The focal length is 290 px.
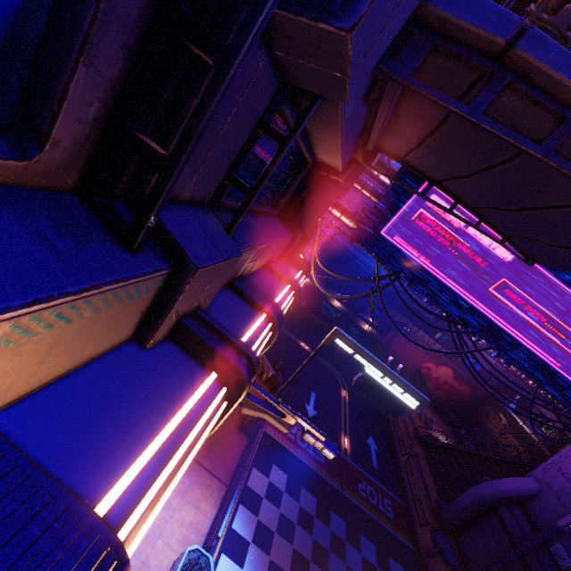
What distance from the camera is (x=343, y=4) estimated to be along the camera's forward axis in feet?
4.59

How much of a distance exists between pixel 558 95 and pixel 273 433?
17046mm

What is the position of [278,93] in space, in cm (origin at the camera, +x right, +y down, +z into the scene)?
(-6, -168, 250)

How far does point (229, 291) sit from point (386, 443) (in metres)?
24.2

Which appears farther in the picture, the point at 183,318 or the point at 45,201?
the point at 183,318

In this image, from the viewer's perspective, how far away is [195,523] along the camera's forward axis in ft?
32.7

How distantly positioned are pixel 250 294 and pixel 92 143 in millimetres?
2543

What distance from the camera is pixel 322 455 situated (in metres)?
17.0

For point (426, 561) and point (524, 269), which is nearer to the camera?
point (524, 269)

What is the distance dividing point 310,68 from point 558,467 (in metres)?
24.4

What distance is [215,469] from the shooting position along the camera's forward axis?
11945mm

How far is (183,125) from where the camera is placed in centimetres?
168

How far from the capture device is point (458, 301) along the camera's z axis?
40.1 feet

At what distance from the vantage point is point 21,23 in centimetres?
106

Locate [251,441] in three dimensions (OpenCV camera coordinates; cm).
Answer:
(-166, 750, 1376)

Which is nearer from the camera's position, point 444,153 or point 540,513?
point 444,153

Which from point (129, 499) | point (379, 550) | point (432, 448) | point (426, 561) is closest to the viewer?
point (129, 499)

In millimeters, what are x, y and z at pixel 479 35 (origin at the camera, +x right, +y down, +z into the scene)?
(1422, -1834, 2092)

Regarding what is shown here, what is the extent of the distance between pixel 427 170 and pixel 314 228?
265cm

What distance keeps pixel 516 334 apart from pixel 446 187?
32.5 feet

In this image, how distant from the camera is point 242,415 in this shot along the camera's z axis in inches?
602

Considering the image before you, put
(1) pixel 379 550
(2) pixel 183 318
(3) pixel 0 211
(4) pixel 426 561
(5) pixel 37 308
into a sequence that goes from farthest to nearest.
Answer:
1. (4) pixel 426 561
2. (1) pixel 379 550
3. (2) pixel 183 318
4. (3) pixel 0 211
5. (5) pixel 37 308

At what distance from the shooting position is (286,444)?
1586 cm
